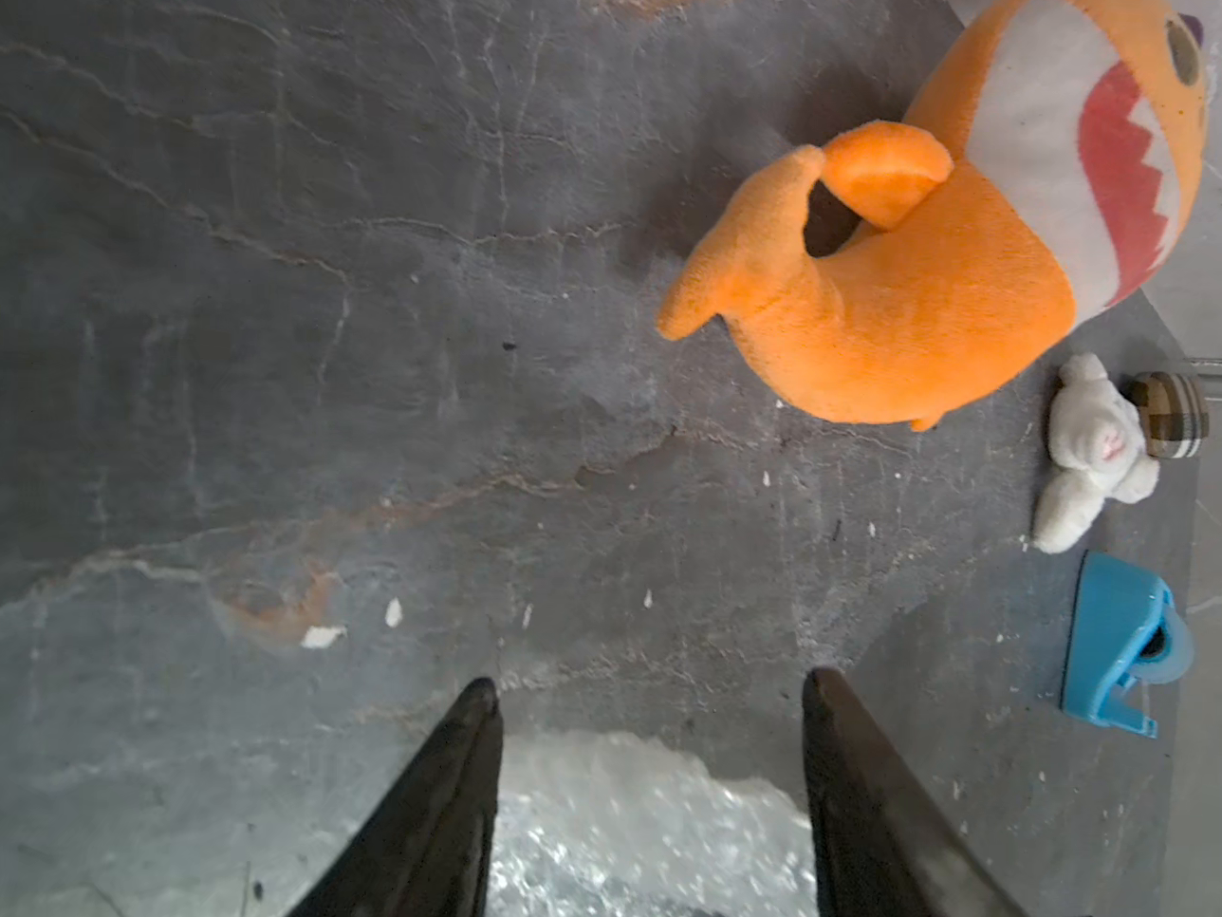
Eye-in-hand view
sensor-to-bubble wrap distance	0.179 m
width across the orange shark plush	0.084 m
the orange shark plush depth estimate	0.187 m
